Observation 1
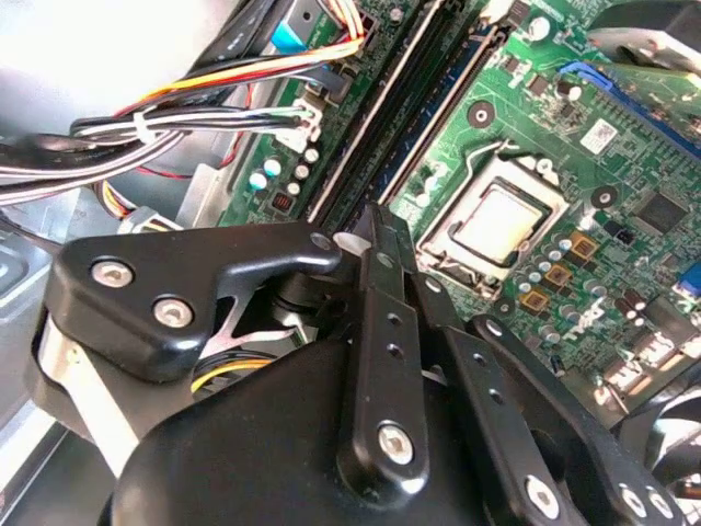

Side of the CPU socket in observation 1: right.
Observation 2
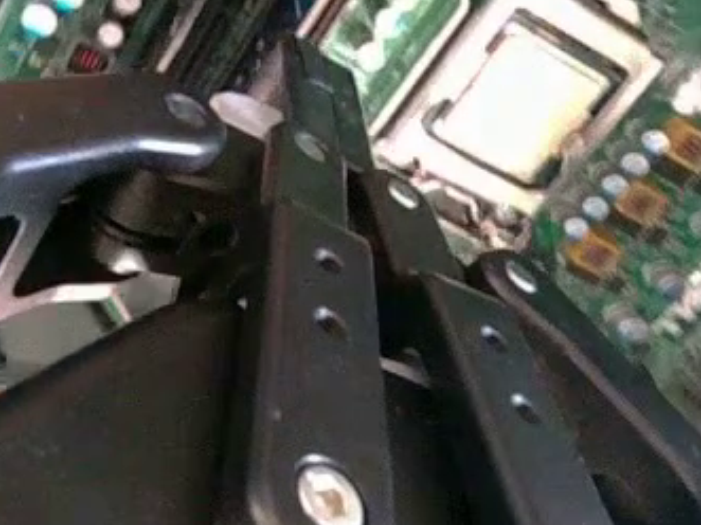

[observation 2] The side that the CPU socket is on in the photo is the right.
